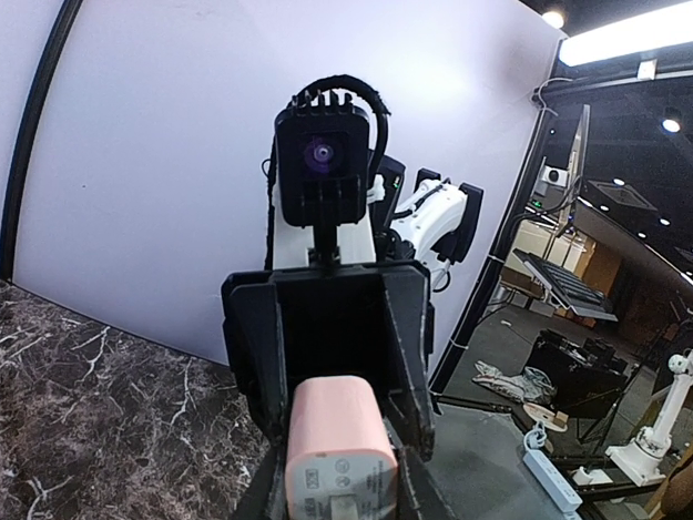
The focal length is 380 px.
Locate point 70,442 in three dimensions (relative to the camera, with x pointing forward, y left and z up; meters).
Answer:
(0.338, 0.333, -0.222)

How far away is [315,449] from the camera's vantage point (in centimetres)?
7.9

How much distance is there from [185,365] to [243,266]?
0.215 metres

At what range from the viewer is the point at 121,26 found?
1.821 ft

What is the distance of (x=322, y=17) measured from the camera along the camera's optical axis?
0.612m

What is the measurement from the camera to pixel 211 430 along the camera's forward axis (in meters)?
0.486

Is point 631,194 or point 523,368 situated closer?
point 523,368

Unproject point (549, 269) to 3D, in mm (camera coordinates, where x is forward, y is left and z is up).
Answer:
(711, -419, -20)

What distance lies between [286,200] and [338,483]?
0.111m

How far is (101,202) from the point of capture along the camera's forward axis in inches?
24.94

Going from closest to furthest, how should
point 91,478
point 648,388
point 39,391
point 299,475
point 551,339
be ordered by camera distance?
point 299,475 < point 91,478 < point 39,391 < point 551,339 < point 648,388

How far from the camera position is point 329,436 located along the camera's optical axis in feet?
0.278

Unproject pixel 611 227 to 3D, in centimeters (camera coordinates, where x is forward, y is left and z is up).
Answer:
(437.9, -367.0, 45.0)

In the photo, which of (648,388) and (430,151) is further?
(648,388)

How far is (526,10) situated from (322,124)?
822mm

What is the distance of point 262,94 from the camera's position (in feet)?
2.085

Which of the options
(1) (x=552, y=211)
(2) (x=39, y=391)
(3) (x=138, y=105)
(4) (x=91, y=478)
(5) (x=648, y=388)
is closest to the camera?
(4) (x=91, y=478)

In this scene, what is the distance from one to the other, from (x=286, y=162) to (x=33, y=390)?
1.679 feet

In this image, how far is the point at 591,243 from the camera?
4.476 m

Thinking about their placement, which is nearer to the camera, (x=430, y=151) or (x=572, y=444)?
(x=430, y=151)

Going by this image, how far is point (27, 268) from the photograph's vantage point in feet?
2.073

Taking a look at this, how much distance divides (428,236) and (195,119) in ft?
1.606

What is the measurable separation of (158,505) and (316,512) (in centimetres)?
38.3
